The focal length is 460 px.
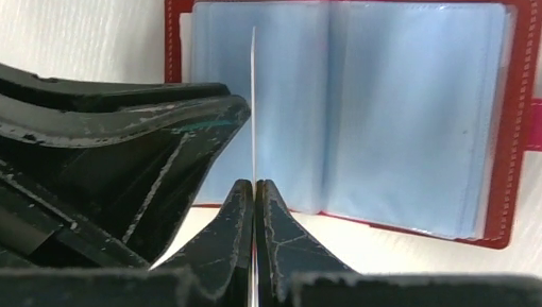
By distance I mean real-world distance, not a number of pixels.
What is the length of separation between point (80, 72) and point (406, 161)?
169 mm

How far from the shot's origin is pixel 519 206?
0.671 feet

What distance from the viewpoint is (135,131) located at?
0.151 metres

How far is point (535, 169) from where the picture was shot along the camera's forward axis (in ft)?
0.653

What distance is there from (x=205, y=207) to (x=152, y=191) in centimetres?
7.1

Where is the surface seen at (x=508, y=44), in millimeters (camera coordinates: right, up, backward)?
(78, 36, -152)

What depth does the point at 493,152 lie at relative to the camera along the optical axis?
0.156m

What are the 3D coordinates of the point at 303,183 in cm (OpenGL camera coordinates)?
(1.5, -1.3, -21.0)

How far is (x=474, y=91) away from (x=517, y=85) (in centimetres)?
1.3

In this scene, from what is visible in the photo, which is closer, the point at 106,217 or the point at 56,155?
the point at 56,155

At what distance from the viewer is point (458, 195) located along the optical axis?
0.162m

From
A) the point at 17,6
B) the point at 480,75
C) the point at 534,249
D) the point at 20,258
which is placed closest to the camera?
the point at 20,258

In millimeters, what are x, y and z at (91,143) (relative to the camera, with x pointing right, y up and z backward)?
(-53, 3, -135)

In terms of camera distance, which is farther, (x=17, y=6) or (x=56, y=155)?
(x=17, y=6)

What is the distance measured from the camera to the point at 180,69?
218mm

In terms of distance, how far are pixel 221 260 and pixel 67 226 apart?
0.242 ft

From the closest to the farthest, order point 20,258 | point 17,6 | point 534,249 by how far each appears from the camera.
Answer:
point 20,258 < point 534,249 < point 17,6

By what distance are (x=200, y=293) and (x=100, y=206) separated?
0.130 m

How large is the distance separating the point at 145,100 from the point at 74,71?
8.3 centimetres

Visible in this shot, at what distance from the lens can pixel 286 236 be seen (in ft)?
0.314

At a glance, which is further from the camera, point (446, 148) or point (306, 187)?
point (306, 187)

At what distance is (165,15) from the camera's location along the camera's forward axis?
213 mm

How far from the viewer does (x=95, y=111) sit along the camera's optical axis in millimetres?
162
